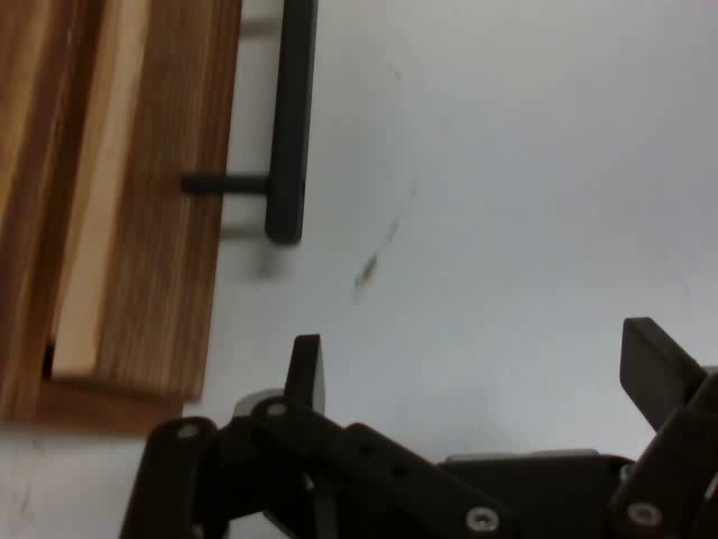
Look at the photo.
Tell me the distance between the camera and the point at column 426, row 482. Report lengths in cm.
10.4 centimeters

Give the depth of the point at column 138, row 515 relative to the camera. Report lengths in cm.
10.5 centimeters

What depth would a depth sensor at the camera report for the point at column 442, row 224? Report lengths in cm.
34.8 centimeters

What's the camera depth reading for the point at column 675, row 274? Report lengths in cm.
32.3 centimeters

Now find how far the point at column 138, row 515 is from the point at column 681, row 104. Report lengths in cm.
33.6 centimeters

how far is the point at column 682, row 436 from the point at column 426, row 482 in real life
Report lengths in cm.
4.3 centimeters

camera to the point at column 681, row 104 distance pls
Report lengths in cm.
34.8 centimeters

